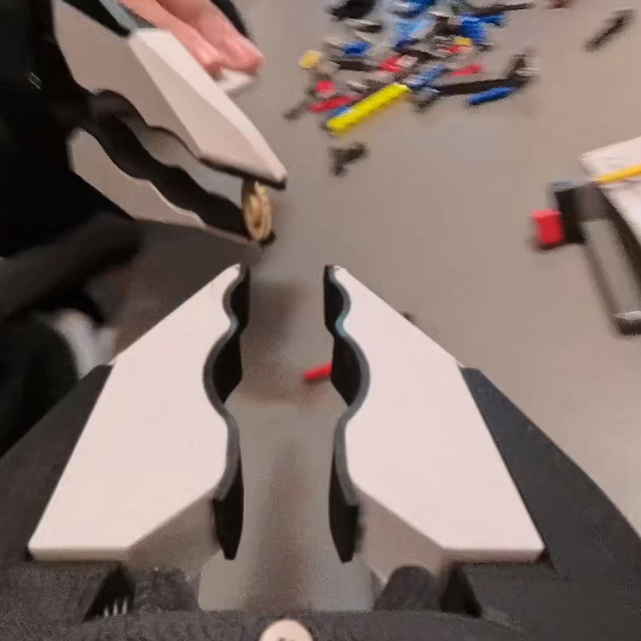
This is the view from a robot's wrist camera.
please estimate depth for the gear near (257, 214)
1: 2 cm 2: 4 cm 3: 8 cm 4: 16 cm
4
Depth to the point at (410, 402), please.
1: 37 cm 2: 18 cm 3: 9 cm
3
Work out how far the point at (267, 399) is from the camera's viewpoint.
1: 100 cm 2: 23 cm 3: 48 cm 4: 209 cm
2
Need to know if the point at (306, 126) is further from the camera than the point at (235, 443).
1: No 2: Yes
2
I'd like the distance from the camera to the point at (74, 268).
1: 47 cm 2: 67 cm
1
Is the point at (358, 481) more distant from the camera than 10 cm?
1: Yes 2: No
2
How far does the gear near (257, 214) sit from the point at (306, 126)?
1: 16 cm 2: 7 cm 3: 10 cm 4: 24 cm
4
